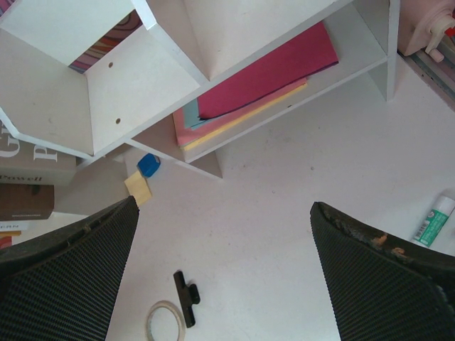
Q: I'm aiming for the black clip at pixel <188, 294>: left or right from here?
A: left
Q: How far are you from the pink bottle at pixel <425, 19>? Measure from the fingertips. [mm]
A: 428mm
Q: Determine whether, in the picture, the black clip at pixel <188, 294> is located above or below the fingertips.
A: below
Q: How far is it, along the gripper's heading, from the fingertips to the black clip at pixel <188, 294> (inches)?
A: 3.1in
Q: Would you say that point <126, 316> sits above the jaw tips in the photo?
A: no
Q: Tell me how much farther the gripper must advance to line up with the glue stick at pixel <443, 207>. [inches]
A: 4.7in
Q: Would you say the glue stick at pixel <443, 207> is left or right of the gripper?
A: right
